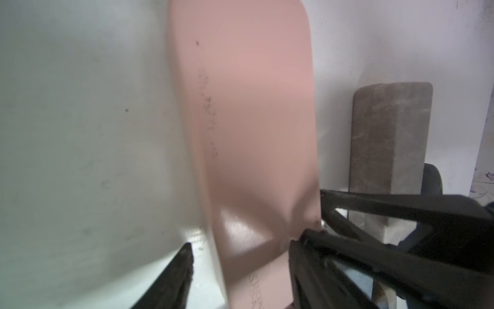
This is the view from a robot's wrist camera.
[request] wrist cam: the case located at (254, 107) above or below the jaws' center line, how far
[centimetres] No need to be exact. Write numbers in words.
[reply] Up seven centimetres
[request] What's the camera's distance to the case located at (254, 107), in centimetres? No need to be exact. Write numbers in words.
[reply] Eight centimetres
